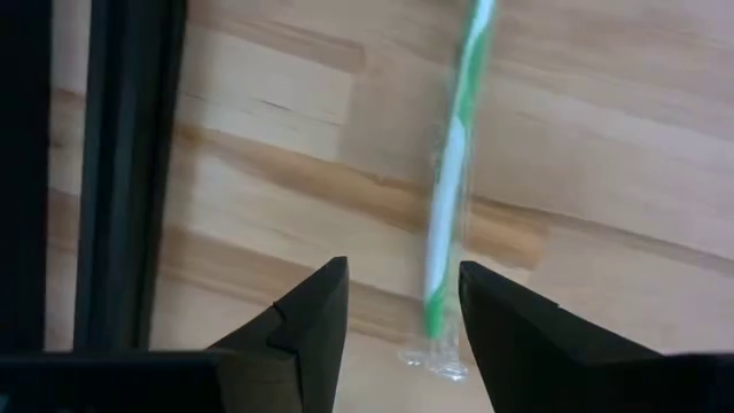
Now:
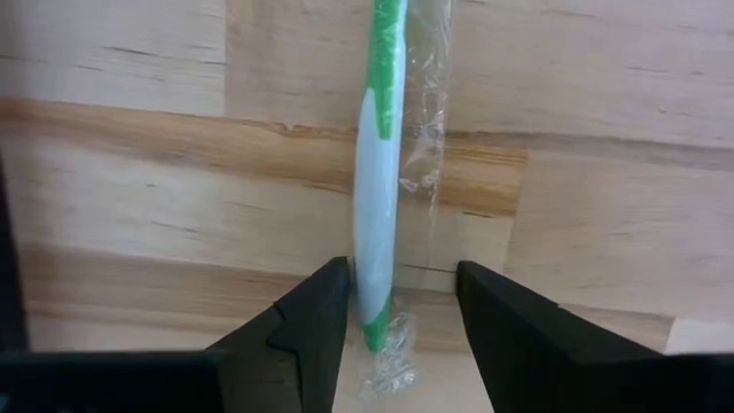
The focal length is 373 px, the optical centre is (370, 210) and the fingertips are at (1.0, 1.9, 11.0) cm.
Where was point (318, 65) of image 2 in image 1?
[408, 139]
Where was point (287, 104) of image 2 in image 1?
[381, 162]
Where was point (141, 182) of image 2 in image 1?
[264, 197]
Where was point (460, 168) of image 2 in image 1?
[491, 226]
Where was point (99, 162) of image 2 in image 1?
[238, 177]
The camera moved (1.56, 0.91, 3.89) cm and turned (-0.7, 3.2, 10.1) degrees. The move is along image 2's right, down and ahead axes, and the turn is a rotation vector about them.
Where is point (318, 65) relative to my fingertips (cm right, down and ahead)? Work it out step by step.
Match in image 1: (408, 139)
Lens distortion: small
Corrected for the turn = (408, 139) rotated by (0.7, -3.2, -10.1) degrees = (374, 131)
Disparity in y = 131 - 65 = 66 px
Pixels from centre = 131 - 210 = -79 px
Depth = (focal length × move down - pixels from centre × move ahead) / disparity = (373 × 0.91 - (-79) × 3.89) / 66 = (339.43 - (-307.31)) / 66 = 646.74 / 66 = 9.8 cm
Right of the camera = (x - centre x) × depth / focal length = (318 - 370) × 9.8 / 373 = -1.4 cm
Down from the camera = (y - centre y) × depth / focal length = (65 - 210) × 9.8 / 373 = -3.8 cm
From the fingertips = (right, down, depth) - fingertips = (-1.4, -3.8, 9.8) - (1.0, 1.9, 11.0) = (-2.4, -5.7, -1.2) cm
Between the fingers? no
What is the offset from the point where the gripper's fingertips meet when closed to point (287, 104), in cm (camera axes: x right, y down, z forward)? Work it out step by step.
Match in image 1: (381, 162)
Lens distortion: small
Corrected for the turn = (381, 162) rotated by (0.7, -3.2, -10.1) degrees = (351, 158)
Disparity in x = 351 - 287 = 64 px
Pixels from centre = 351 - 370 = -19 px
Depth = (focal length × move right - pixels from centre × move ahead) / disparity = (373 × 1.56 - (-19) × 3.89) / 64 = (581.88 - (-73.91)) / 64 = 655.79 / 64 = 10.2 cm
Right of the camera = (x - centre x) × depth / focal length = (287 - 370) × 10.2 / 373 = -2.3 cm
Down from the camera = (y - centre y) × depth / focal length = (104 - 210) × 10.2 / 373 = -2.9 cm
From the fingertips = (right, down, depth) - fingertips = (-2.3, -2.9, 10.2) - (1.0, 1.9, 11.0) = (-3.3, -4.8, -0.8) cm
Between the fingers? no
